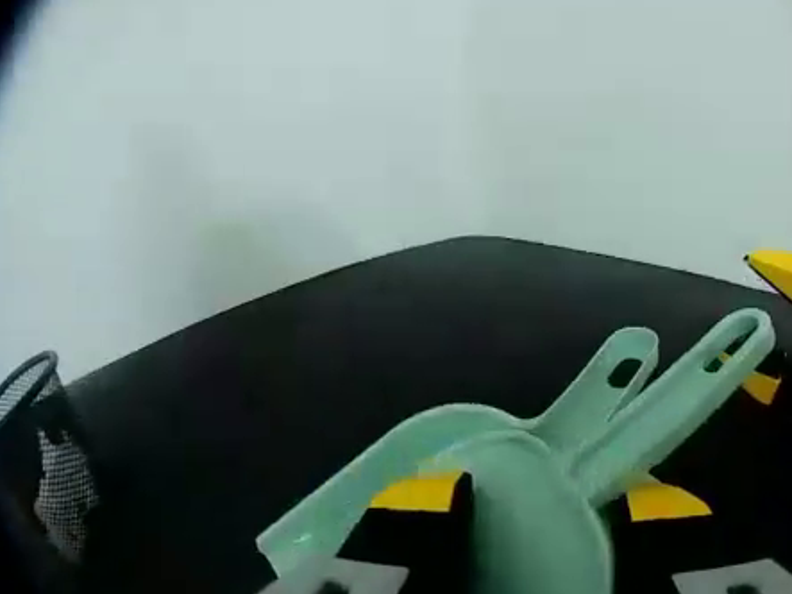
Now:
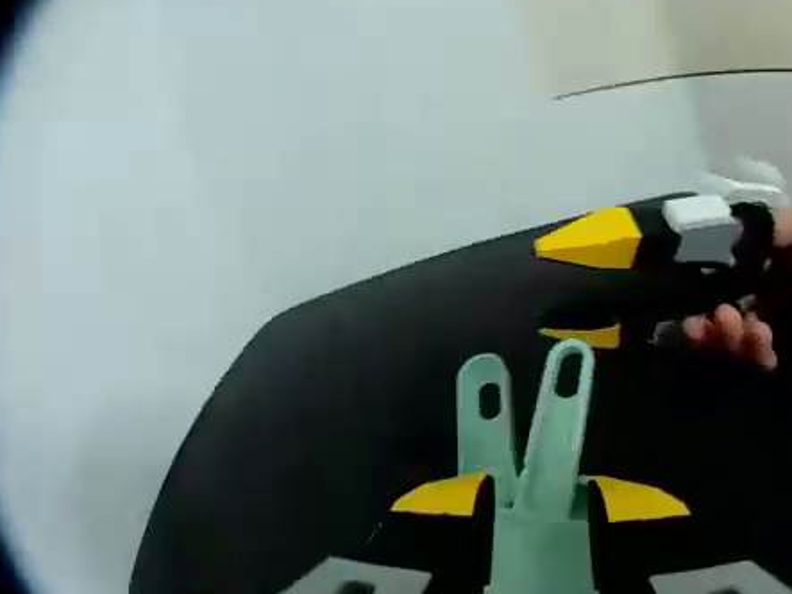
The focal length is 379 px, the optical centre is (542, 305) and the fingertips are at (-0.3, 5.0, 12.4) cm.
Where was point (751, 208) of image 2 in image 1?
out of view
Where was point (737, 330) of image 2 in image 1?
out of view
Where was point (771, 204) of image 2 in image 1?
out of view
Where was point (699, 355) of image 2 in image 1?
out of view
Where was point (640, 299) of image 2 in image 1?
out of view
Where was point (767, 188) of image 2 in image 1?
out of view
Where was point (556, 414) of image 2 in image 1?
[681, 388]
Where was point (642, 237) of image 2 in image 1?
out of view
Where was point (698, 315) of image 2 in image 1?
out of view
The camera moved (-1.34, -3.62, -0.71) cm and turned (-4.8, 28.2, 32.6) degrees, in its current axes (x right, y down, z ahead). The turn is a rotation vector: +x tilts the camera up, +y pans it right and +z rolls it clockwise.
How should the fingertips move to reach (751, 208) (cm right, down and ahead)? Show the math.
Match in image 1: out of view, so can't triangulate
Estimated depth ~ 16.9 cm
Right of the camera ~ 10.8 cm
Down from the camera ~ -5.0 cm
From the fingertips = (right, down, depth) - fingertips = (10.8, -5.0, 16.9) - (-0.3, 5.0, 12.4) = (11.1, -10.0, 4.5) cm
Would the fingertips close on that exact spot? no
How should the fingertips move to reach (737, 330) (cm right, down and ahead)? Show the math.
Match in image 1: out of view, so can't triangulate
Estimated depth ~ 17.0 cm
Right of the camera ~ 9.7 cm
Down from the camera ~ 1.2 cm
From the fingertips = (right, down, depth) - fingertips = (9.7, 1.2, 17.0) - (-0.3, 5.0, 12.4) = (10.0, -3.8, 4.6) cm
Would the fingertips close on that exact spot? no
